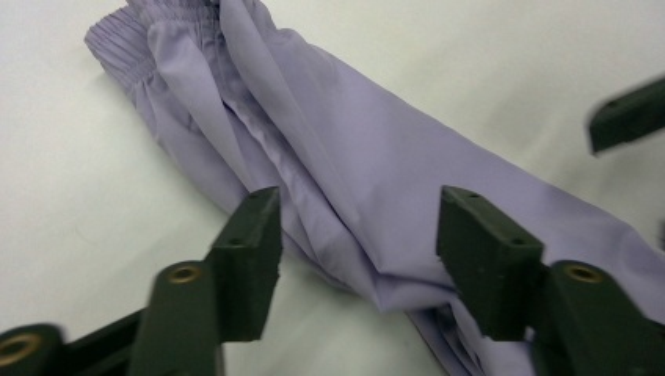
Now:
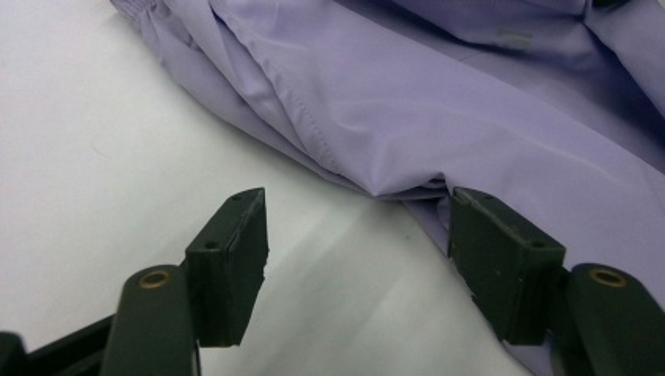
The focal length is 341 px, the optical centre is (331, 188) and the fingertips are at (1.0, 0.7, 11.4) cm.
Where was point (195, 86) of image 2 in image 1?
[196, 176]
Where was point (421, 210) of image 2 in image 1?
[423, 318]
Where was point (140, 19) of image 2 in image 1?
[135, 91]
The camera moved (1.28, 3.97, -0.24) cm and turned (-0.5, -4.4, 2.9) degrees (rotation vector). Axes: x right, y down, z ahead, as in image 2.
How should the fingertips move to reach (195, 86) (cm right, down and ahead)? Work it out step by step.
In image 1: (196, 176)
Lens distortion: small
Without the rotation = (196, 176) rotated by (0.5, 4.4, -2.9) degrees = (225, 179)
Shift in y = 179 − 86 = 93 px
Pixels from centre = 179 − 188 = -9 px
Depth = (focal length × move down − pixels from centre × move ahead) ÷ shift = (341 × 3.97 − (-9) × (-0.24)) ÷ 93 = (1353.77 − 2.16) ÷ 93 = 1351.61 ÷ 93 = 14.5 cm
Right of the camera = (x − centre x) × depth ÷ focal length = (195 − 331) × 14.5 ÷ 341 = -5.8 cm
Down from the camera = (y − centre y) × depth ÷ focal length = (86 − 188) × 14.5 ÷ 341 = -4.3 cm
Offset = (right, down, depth) − fingertips = (-5.8, -4.3, 14.5) − (1.0, 0.7, 11.4) = (-6.8, -5.0, 3.1) cm
If I closed now, would that point be between the fingertips? no
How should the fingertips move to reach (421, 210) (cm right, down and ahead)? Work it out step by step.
In image 1: (423, 318)
Lens distortion: small
Without the rotation = (423, 318) rotated by (0.5, 4.4, -2.9) degrees = (458, 312)
Shift in y = 312 − 210 = 102 px
Pixels from centre = 312 − 188 = 124 px
Depth = (focal length × move down − pixels from centre × move ahead) ÷ shift = (341 × 3.97 − 124 × (-0.24)) ÷ 102 = (1353.77 − (-29.76)) ÷ 102 = 1383.53 ÷ 102 = 13.6 cm
Right of the camera = (x − centre x) × depth ÷ focal length = (421 − 331) × 13.6 ÷ 341 = 3.6 cm
Down from the camera = (y − centre y) × depth ÷ focal length = (210 − 188) × 13.6 ÷ 341 = 0.9 cm
Offset = (right, down, depth) − fingertips = (3.6, 0.9, 13.6) − (1.0, 0.7, 11.4) = (2.6, 0.2, 2.2) cm
If I closed now, would that point be between the fingertips? no
